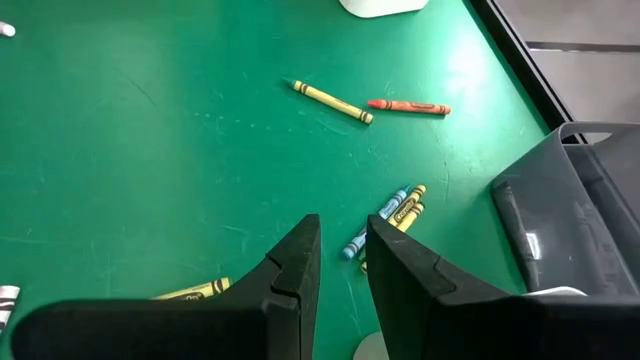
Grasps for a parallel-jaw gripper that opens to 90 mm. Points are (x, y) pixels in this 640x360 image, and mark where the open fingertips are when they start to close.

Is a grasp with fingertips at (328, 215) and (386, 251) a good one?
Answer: No

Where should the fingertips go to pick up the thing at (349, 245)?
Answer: [[336, 233], [364, 264]]

